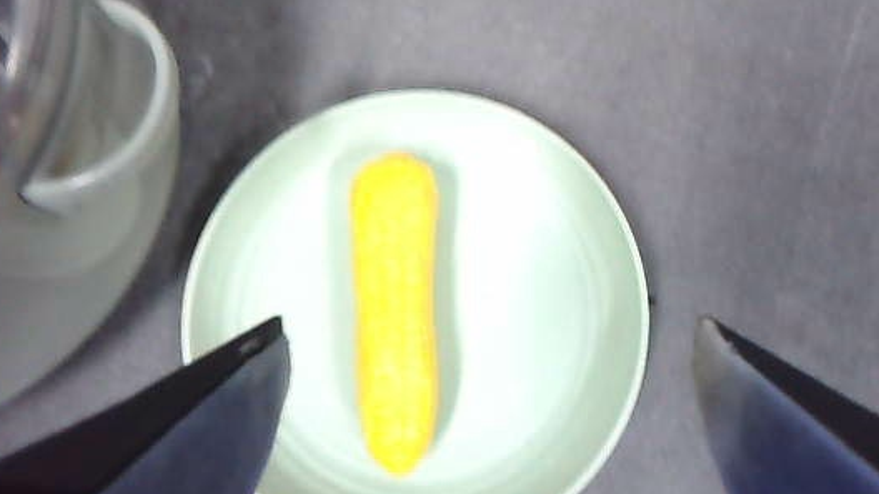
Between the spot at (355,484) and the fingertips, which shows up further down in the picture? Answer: the spot at (355,484)
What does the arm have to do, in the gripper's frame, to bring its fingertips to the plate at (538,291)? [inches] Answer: 0.8 to the right, then 3.9 down, then 7.7 forward
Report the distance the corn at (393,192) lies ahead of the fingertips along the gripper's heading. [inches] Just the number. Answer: 7.4
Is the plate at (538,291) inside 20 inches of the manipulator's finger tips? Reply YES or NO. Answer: YES
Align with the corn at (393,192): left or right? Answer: left
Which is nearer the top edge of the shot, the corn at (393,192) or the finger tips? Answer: the corn at (393,192)
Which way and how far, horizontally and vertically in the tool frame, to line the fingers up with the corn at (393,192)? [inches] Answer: 1.7 to the left, then 1.8 down
